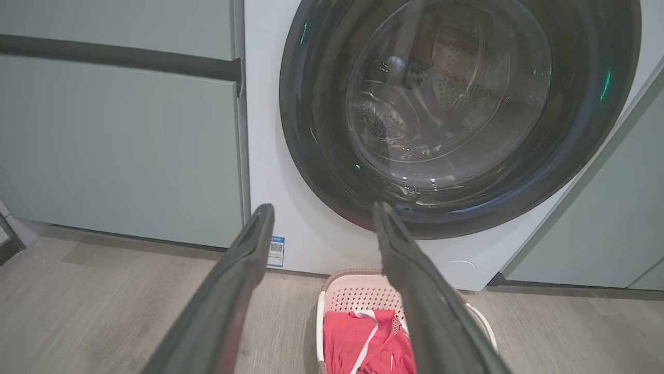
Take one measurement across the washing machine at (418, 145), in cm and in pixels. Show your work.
Actual span ≈ 56.1 cm
Edge pixels: (248, 145), (601, 145)
Span in the image = 601 - 248 = 353 px
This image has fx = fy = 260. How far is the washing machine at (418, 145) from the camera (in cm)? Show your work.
Depth = focal length * actual span / span in the image = 260 * 56.1 / 353 = 41.3 cm
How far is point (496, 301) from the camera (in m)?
0.699
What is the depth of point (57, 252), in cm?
64.9
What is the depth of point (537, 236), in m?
0.569
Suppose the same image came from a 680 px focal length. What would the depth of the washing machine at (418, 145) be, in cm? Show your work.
Depth = focal length * actual span / span in the image = 680 * 56.1 / 353 = 108.1 cm
